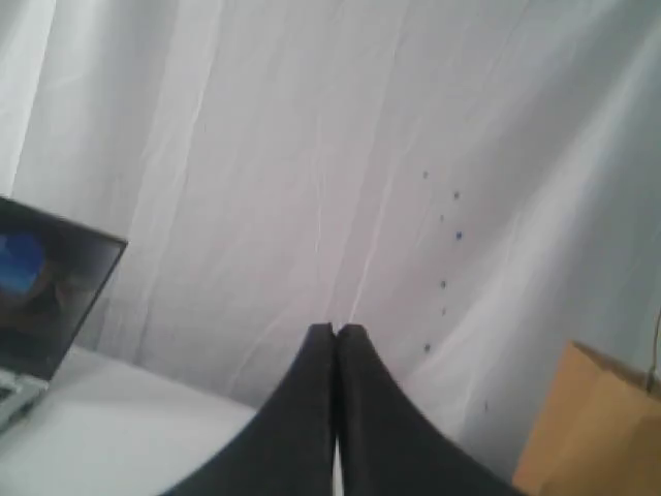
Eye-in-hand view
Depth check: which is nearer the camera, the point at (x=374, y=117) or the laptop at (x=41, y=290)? laptop at (x=41, y=290)
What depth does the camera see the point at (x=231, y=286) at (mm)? 825
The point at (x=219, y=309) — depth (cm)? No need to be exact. 83
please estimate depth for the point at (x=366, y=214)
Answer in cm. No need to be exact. 82
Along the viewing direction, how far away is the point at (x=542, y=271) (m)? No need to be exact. 0.80
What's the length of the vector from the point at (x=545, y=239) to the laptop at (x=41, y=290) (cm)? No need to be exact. 72
